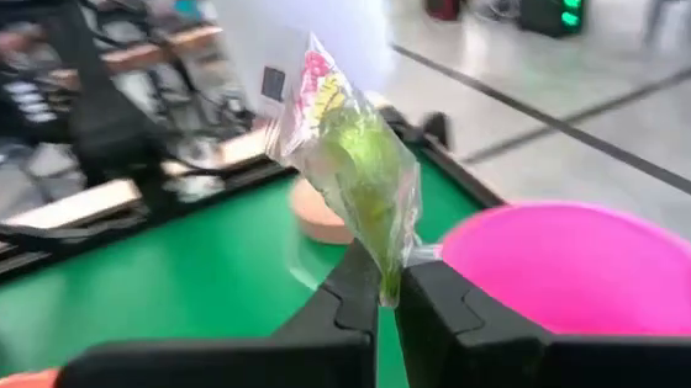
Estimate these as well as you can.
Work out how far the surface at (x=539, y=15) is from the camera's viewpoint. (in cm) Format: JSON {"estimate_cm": 304.1}
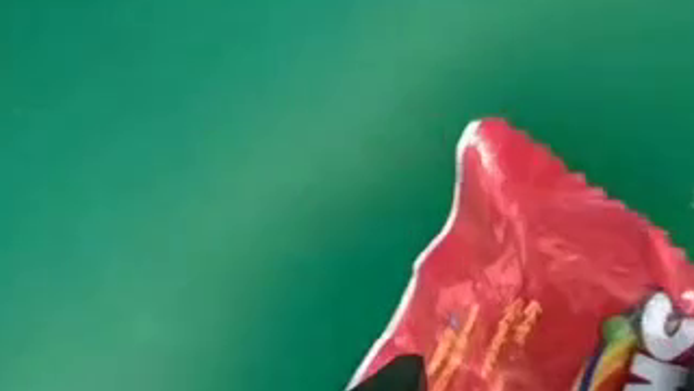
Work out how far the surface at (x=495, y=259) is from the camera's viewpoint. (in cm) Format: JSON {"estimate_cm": 10.8}
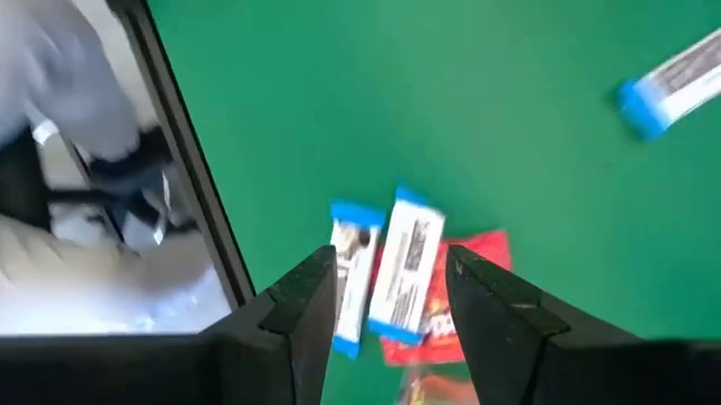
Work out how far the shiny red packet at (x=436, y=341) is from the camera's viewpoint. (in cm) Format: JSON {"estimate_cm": 22.1}
